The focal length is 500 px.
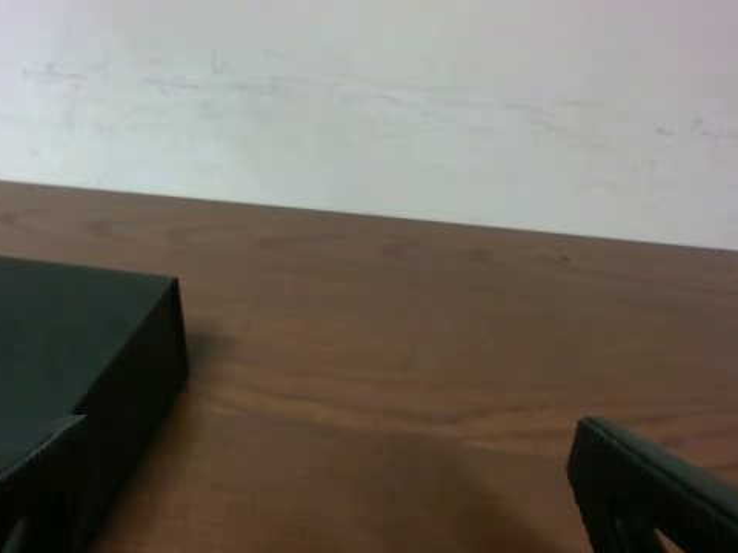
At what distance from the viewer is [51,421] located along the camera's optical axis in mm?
204

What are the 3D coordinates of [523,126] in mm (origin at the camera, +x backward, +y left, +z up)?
(-556, -167, 163)

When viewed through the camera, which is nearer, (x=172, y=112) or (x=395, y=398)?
(x=395, y=398)

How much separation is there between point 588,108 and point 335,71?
0.271 metres

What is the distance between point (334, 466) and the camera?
0.295m

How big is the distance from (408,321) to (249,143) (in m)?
0.301

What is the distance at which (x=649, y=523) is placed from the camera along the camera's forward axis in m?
0.078

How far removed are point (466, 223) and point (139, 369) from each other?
0.443m

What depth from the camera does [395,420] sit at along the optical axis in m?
0.332

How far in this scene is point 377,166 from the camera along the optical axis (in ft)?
1.922

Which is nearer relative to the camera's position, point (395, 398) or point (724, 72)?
point (395, 398)

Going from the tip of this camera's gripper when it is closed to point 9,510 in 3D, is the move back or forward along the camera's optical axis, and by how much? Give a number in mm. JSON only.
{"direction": "back", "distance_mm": 27}

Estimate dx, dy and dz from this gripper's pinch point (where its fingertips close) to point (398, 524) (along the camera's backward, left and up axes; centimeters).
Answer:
(-17.2, -2.3, -9.8)

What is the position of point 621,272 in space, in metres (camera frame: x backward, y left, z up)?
(-0.542, -0.263, 0.004)

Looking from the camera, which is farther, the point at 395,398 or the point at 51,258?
the point at 51,258

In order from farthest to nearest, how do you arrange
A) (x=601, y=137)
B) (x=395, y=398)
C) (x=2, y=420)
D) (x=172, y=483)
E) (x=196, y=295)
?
(x=601, y=137), (x=196, y=295), (x=395, y=398), (x=172, y=483), (x=2, y=420)

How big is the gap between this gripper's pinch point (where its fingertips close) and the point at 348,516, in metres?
0.197

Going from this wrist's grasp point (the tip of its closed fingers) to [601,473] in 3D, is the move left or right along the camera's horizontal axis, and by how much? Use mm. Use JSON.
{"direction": "right", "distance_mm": 48}

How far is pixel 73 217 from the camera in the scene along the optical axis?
54.6 centimetres

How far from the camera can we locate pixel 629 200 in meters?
0.595

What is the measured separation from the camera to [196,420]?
31.4 cm

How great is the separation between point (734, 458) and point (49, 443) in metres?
0.391

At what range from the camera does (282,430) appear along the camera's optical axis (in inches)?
12.35

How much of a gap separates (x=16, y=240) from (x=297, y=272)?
30.1 cm

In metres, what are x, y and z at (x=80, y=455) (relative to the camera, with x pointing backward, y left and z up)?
(-0.087, 0.053, -0.033)

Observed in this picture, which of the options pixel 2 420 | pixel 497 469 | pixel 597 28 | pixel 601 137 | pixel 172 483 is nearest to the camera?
pixel 2 420

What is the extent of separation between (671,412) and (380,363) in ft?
0.672
